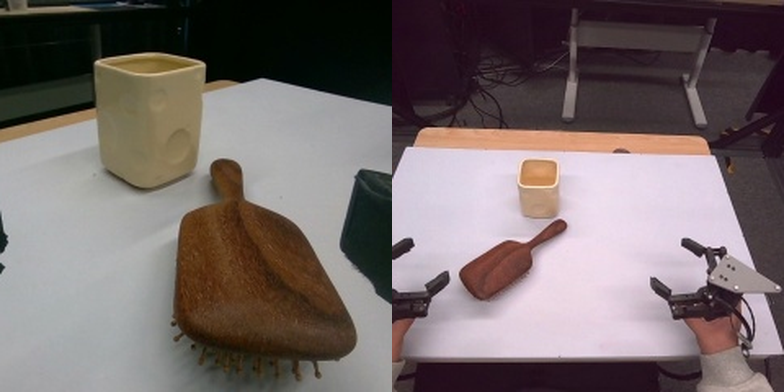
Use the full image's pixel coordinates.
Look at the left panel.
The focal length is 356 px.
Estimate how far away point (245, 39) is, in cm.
114.8
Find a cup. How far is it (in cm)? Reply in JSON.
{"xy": [149, 116], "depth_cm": 29.6}
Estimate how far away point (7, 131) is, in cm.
50.2
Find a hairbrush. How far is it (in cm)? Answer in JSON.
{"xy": [255, 276], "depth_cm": 17.5}
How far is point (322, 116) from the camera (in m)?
0.547
